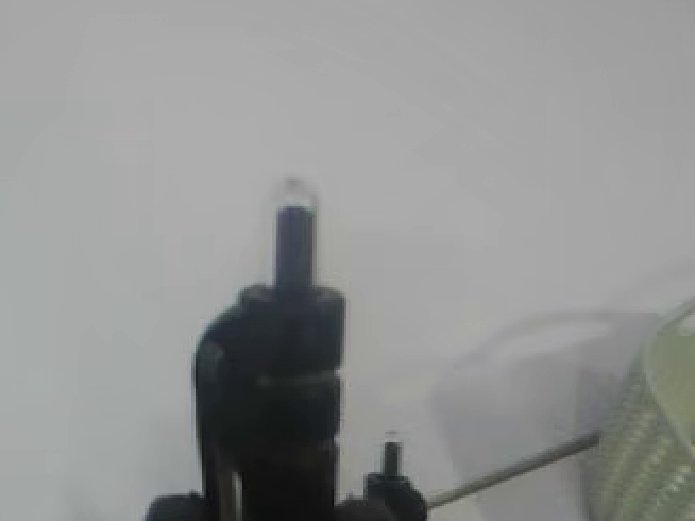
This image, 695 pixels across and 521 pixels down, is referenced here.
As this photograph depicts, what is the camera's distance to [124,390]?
0.435 m

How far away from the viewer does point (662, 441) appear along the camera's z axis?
0.368 meters

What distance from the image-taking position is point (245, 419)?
4.15 inches

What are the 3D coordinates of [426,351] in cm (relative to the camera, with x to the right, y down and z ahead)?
(3.6, 4.2, 48.7)

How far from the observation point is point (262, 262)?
0.503 m

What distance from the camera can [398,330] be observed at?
49.2cm

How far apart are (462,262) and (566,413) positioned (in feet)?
0.313

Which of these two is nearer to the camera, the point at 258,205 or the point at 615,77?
the point at 258,205

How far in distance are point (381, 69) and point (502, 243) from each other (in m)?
0.147

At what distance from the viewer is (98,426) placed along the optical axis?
420 mm

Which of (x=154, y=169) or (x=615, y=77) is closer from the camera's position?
(x=154, y=169)

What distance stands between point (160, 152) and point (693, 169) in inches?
12.05

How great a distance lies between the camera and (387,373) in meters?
0.473

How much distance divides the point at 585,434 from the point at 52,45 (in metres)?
0.354

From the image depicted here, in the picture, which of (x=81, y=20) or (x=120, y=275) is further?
(x=81, y=20)

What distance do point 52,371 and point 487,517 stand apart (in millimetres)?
191

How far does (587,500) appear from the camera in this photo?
44.7cm

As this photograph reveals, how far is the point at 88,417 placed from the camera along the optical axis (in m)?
0.421

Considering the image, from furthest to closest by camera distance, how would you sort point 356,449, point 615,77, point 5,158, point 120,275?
point 615,77
point 5,158
point 120,275
point 356,449

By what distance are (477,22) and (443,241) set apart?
0.208 meters

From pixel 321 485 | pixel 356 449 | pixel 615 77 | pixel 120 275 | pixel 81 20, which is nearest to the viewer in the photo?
pixel 321 485

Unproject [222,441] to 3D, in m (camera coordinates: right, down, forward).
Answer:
(-0.013, 0.019, 0.107)

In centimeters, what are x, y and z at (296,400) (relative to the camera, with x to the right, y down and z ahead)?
(-0.5, 1.4, 10.5)
